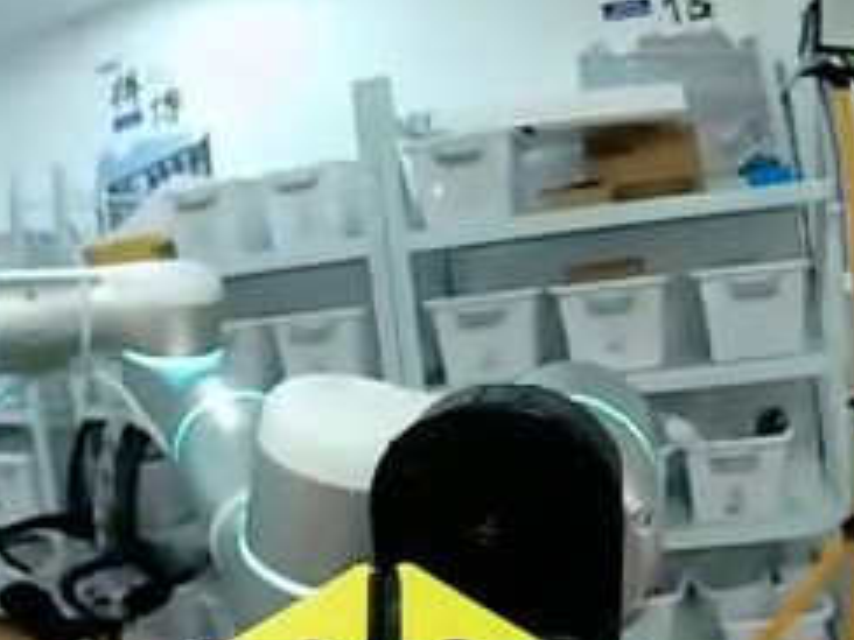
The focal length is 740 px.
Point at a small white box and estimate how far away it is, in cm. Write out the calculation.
Location: (488, 330)
Opposite edges: (439, 343), (537, 332)
Size in pixels = sqrt((537 - 439)^2 + (343 - 332)^2) = 99 px
True size: about 25.0 cm
Distance = focal length * true size / size in pixels = 740 * 25.0 / 99 = 186.9 cm
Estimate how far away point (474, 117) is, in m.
1.940
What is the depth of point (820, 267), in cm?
180.3
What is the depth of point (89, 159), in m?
2.950
